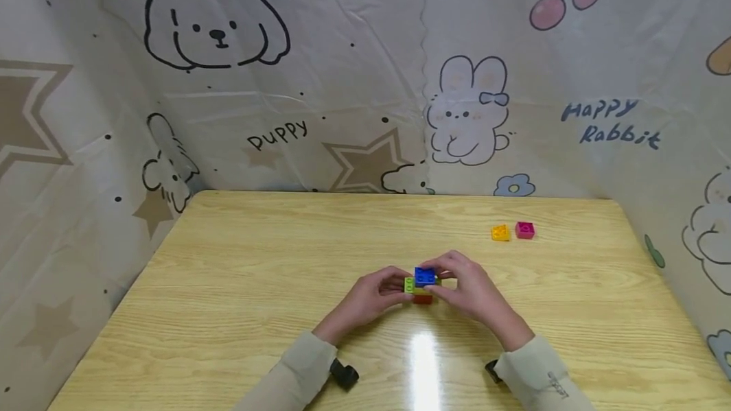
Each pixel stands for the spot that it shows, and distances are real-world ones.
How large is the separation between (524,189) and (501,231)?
15.3 cm

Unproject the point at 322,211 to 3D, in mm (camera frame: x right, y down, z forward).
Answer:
(-98, 16, 786)

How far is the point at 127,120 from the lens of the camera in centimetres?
63.4

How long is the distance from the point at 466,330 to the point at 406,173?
1.257ft

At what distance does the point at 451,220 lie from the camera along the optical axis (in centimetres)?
73.3

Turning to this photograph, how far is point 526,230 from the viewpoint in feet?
2.209

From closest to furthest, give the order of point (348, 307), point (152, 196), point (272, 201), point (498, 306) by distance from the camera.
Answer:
point (498, 306) → point (348, 307) → point (152, 196) → point (272, 201)

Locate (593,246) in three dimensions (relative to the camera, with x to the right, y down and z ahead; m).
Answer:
(0.465, 0.093, 0.653)

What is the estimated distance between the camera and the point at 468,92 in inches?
23.92

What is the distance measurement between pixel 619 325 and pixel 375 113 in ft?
1.971

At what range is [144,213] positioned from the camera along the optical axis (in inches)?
26.52

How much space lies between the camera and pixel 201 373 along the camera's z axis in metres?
0.542

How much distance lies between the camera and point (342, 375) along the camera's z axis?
500mm

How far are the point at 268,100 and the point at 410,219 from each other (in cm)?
39.3

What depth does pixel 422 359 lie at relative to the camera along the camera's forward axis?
1.726 feet

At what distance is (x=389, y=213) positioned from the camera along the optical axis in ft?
2.507

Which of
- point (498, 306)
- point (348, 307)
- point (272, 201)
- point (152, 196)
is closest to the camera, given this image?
point (498, 306)

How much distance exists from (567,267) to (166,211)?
0.821 meters

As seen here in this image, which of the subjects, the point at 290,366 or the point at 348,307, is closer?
the point at 290,366

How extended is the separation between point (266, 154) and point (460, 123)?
426 mm

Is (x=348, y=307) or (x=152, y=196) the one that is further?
(x=152, y=196)

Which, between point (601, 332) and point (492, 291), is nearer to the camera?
point (492, 291)

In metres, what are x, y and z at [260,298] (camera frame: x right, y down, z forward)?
(-0.189, 0.187, 0.632)
